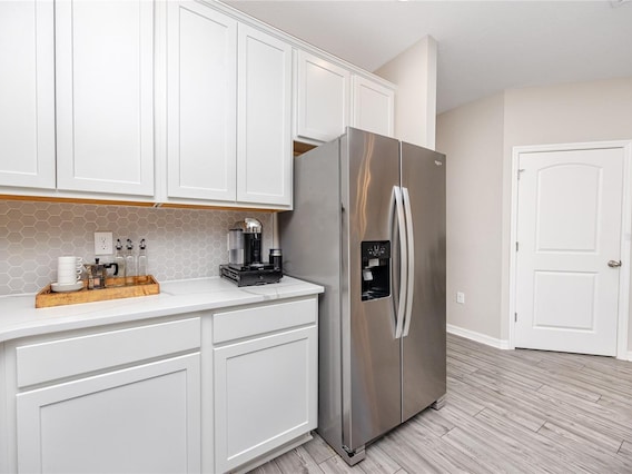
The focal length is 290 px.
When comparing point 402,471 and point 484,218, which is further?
point 484,218

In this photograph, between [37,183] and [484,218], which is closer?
[37,183]

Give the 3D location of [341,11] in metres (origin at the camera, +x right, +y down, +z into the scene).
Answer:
(0.17, -1.52, 1.93)

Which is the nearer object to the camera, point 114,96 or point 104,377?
point 104,377

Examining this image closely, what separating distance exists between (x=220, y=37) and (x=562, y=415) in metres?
3.20

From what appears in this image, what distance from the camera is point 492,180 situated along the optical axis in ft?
10.4

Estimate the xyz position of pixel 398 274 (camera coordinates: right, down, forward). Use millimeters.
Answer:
(480, 217, 1674)

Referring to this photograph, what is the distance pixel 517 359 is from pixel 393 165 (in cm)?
250

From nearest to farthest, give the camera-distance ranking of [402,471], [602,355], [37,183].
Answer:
1. [37,183]
2. [402,471]
3. [602,355]

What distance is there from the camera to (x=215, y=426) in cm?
131

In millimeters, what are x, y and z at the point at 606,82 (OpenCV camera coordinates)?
(2807, -1489, 2828)

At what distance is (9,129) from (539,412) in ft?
10.9

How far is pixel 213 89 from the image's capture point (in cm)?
154

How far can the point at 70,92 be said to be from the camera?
1209mm

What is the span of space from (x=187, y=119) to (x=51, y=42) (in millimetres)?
566

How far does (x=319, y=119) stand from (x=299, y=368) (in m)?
1.57

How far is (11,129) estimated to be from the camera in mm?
1103

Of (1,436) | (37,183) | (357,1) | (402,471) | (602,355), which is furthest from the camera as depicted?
(602,355)

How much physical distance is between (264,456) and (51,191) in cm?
164

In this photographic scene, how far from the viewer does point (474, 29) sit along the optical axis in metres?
2.14

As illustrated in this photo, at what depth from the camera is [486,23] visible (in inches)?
81.9

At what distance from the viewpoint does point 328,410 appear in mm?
1631

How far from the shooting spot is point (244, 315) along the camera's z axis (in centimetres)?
137
